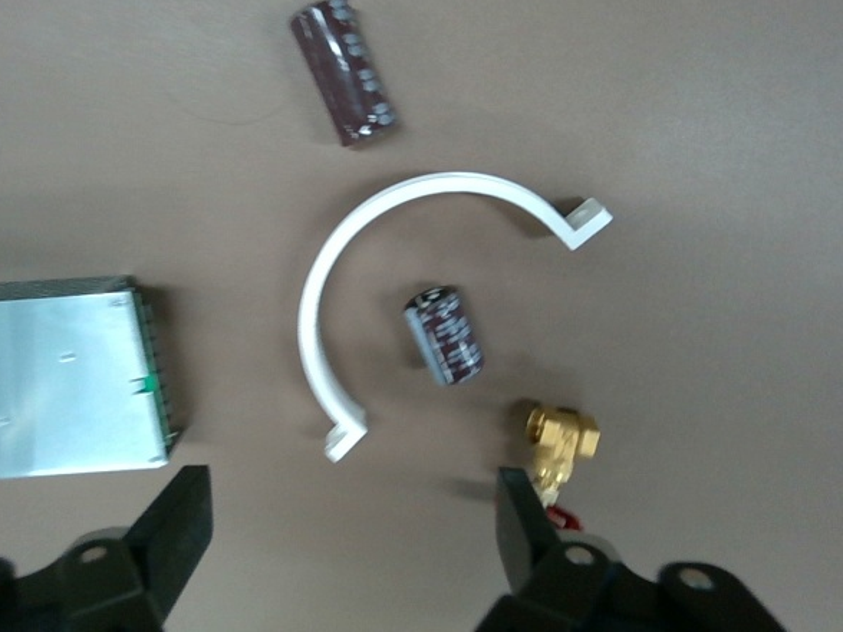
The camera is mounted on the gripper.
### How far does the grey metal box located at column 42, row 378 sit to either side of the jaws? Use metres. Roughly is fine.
left by 0.16 m

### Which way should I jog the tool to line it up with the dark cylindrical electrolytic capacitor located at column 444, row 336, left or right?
right

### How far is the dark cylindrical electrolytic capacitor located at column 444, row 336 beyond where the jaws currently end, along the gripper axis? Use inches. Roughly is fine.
5 in

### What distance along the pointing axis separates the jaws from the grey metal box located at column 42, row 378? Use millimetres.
113 mm

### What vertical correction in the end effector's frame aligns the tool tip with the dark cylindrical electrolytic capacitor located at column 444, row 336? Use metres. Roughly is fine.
up by 0.03 m

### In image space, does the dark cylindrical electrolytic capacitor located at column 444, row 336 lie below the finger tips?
no

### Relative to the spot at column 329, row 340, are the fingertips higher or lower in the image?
lower

